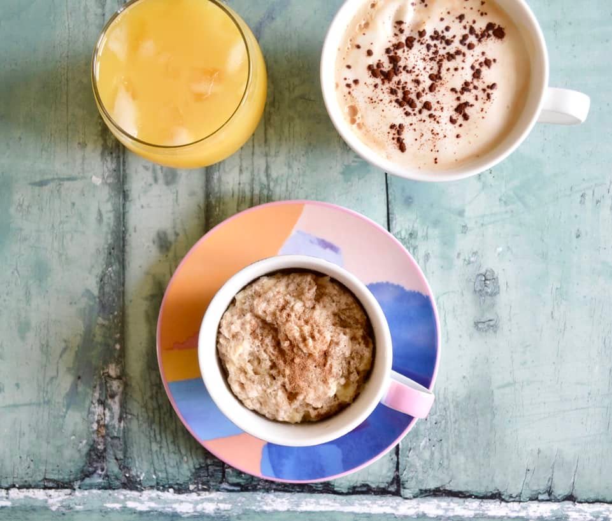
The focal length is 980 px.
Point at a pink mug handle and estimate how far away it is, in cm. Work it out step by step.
Position in the image: (408, 396)
Edge pixels: (389, 385), (430, 408)
Size in pixels = sqrt((430 - 389)^2 + (408 - 385)^2) = 47 px
True size: about 2.2 cm
Distance from the camera = focal length * true size / size in pixels = 980 * 2.2 / 47 = 45.9 cm
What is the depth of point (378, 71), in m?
0.485
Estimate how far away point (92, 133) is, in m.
0.541
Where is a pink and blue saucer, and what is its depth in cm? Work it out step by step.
Position in the image: (331, 246)
Edge pixels: (213, 453), (369, 220)
Size in pixels = sqrt((369 - 213)^2 + (453 - 220)^2) = 280 px
True size: about 14.6 cm
Distance from the camera = focal length * true size / size in pixels = 980 * 14.6 / 280 = 51.1 cm
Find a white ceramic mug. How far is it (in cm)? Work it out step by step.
Position in the image: (346, 417)
Edge pixels: (201, 327), (430, 406)
Size in pixels = sqrt((430 - 201)^2 + (406 - 327)^2) = 242 px
True size: about 11.6 cm
Distance from the camera = focal length * true size / size in pixels = 980 * 11.6 / 242 = 47.0 cm
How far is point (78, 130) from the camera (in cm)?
54.1
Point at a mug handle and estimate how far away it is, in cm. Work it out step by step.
Position in the image: (564, 107)
Edge pixels: (542, 107), (590, 105)
Size in pixels = sqrt((590 - 542)^2 + (107 - 105)^2) = 48 px
True size: about 2.3 cm
Distance from the camera = focal length * true size / size in pixels = 980 * 2.3 / 48 = 47.0 cm
